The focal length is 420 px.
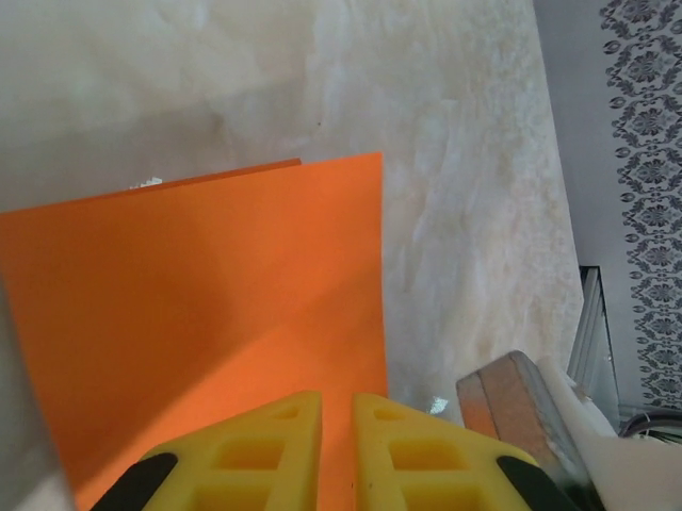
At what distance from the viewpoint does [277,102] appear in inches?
5.45

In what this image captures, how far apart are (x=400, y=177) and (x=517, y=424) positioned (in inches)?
4.79

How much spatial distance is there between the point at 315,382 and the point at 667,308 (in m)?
0.618

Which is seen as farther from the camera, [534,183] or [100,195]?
[534,183]

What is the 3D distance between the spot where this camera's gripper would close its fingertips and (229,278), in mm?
50

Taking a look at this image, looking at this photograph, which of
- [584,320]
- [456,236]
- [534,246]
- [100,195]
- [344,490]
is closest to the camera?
[100,195]

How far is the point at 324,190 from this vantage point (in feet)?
0.499

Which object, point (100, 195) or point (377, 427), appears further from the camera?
point (100, 195)

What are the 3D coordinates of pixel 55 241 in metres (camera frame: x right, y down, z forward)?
(-0.059, -0.004, 0.088)

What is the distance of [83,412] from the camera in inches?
3.63

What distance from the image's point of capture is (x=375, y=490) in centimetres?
5.6

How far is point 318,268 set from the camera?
14.9cm

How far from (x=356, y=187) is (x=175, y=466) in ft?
0.411

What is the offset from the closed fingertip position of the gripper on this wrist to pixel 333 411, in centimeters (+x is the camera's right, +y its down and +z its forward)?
(-0.1, 2.2, 6.1)

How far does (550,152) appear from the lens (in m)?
0.406

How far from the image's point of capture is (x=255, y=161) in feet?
0.430

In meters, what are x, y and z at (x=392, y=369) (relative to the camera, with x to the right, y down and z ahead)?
(0.026, 0.049, 0.187)

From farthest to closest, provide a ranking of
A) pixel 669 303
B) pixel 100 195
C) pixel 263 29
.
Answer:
pixel 669 303 > pixel 263 29 > pixel 100 195

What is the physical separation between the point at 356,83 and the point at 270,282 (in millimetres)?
93

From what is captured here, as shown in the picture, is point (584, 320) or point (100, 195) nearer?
point (100, 195)

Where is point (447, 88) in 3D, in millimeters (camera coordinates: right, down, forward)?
(64, -96, 236)

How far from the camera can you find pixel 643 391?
65.7cm

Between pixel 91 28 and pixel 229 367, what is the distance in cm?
9.2

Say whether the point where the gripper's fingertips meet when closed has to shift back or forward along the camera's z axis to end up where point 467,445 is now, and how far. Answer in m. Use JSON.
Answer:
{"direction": "back", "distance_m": 0.027}

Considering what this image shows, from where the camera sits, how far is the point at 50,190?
0.292ft

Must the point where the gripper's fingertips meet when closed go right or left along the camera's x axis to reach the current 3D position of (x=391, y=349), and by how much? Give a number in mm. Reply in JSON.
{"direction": "right", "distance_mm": 25}

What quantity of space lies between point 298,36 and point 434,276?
13.0cm
